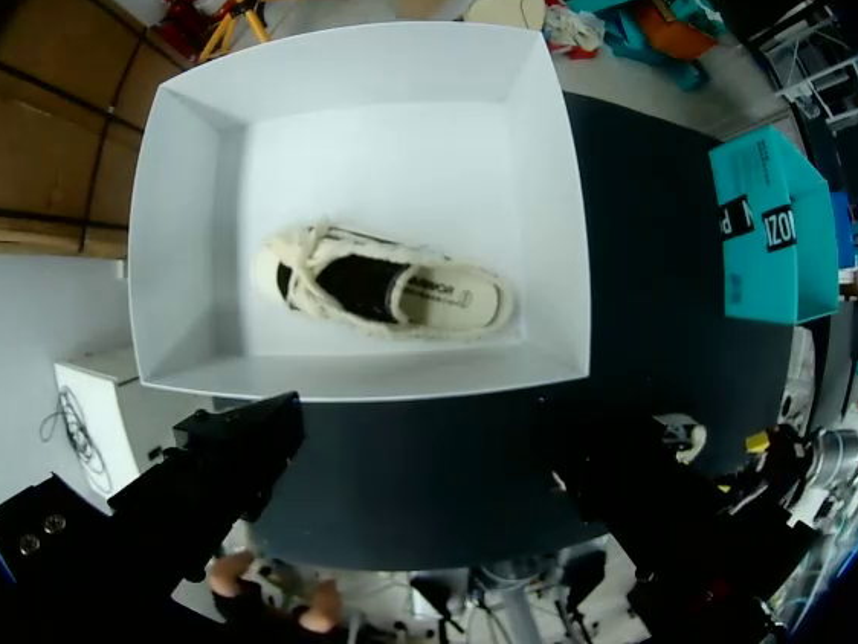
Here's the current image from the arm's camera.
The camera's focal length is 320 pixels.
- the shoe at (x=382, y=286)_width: 8.1 cm
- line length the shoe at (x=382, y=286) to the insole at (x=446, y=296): 7.3 cm
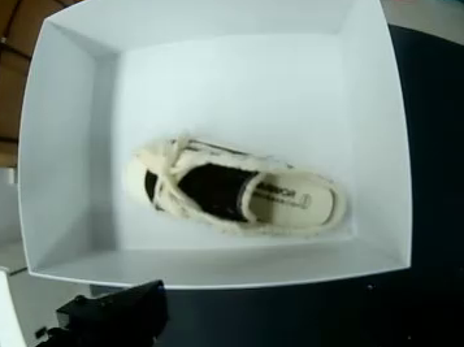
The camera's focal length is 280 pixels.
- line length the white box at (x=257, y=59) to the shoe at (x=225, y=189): 18.9 cm
